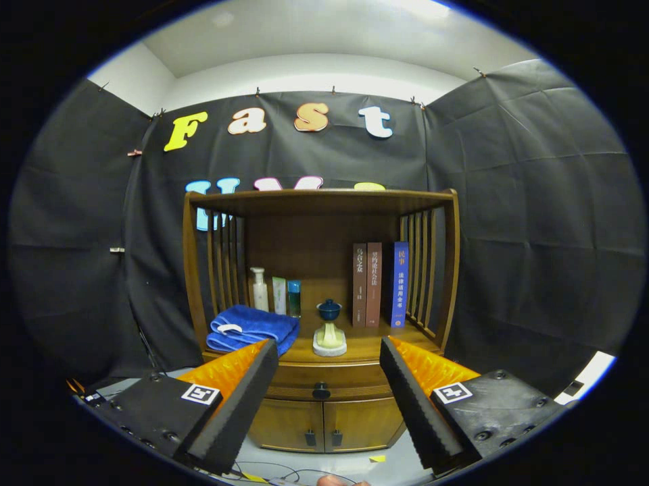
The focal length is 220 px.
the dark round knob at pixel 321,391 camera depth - 35 centimetres
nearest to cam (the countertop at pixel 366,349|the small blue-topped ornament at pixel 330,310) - the countertop
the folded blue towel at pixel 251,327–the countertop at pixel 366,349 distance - 26 centimetres
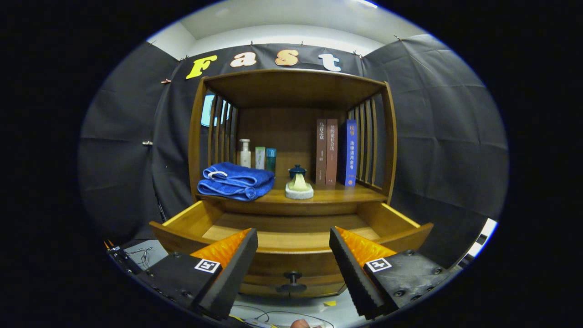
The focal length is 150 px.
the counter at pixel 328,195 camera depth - 39 centimetres
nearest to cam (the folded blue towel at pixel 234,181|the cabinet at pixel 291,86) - the folded blue towel
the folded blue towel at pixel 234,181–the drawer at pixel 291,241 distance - 22 centimetres
